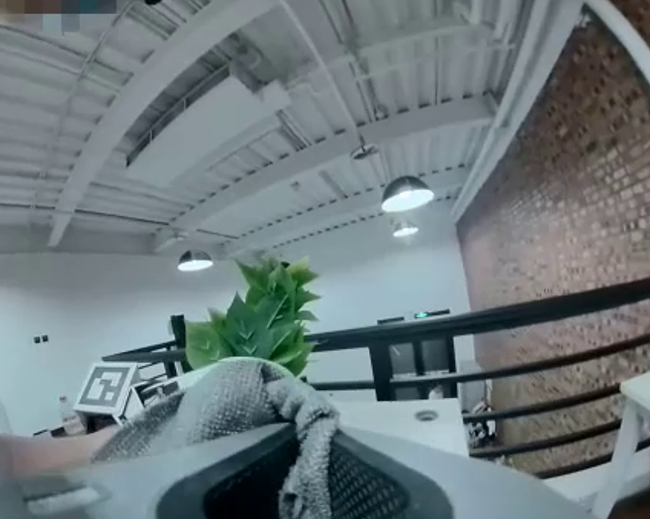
[request] Please report the distance between the lens and point (276, 166).
1. 3.05 m
2. 1.63 m
[reply] 1.
[request] Need depth of point (131, 247) from the camera.
1. 7.66 m
2. 3.59 m
[reply] 2.
[request] From point (160, 317), how far is point (132, 186)?
1. 2.58 m
2. 4.55 m
[reply] 1.
[request] hey which is further back, point (181, 213) or point (132, 186)
1. point (181, 213)
2. point (132, 186)
[reply] 1.
[request] What depth does the camera see point (184, 254) at?
1. 3.13 m
2. 6.56 m
3. 13.74 m
[reply] 1.
[request] Where along the depth axis is point (160, 317), counting from the camera?
1. 6.69 m
2. 20.72 m
3. 3.80 m
4. 11.78 m
[reply] 3.
